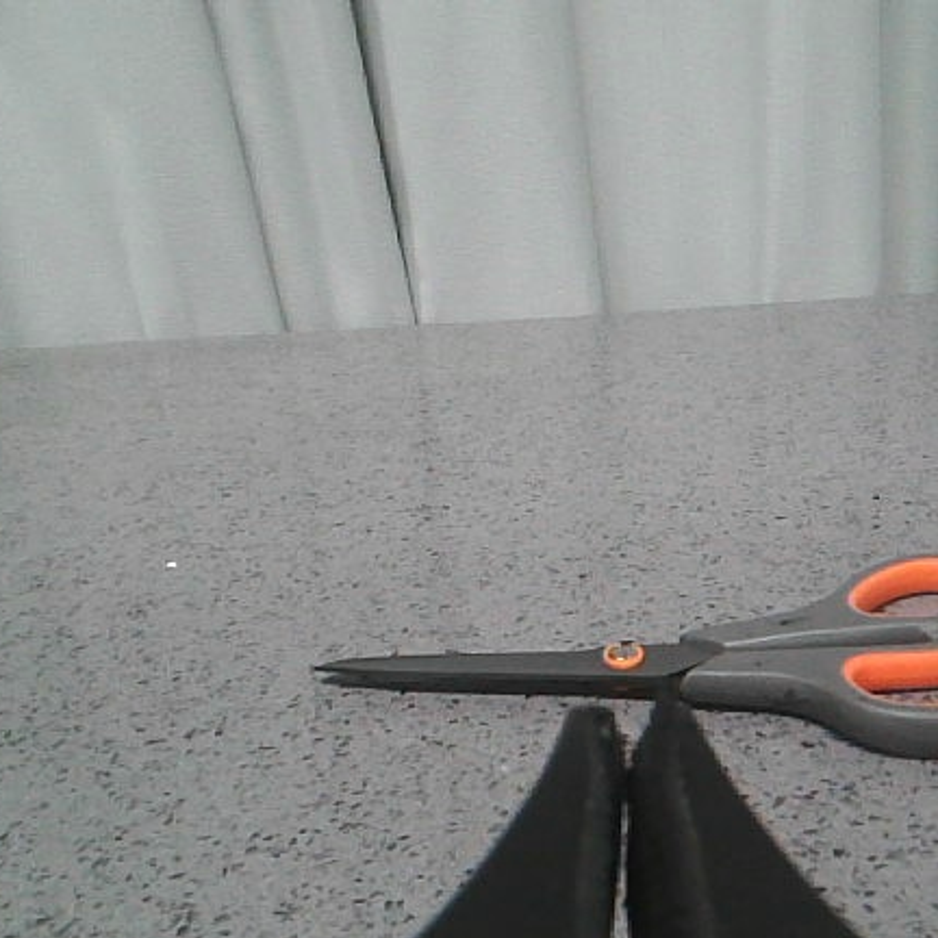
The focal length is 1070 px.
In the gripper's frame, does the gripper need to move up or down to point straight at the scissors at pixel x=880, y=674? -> down
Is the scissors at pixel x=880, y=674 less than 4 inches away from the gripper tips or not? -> no
